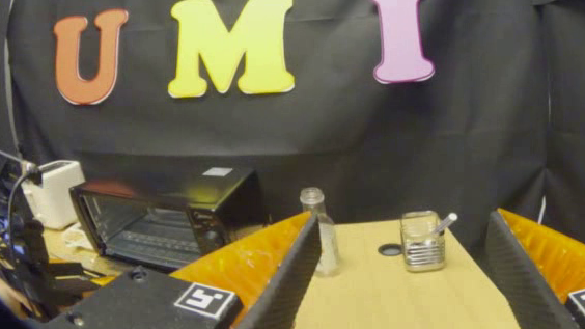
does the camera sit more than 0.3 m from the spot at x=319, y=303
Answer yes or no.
Yes.

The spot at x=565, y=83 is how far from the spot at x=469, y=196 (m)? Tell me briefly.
Around 0.446 m.

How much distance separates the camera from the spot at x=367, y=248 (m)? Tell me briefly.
Around 0.687 m.

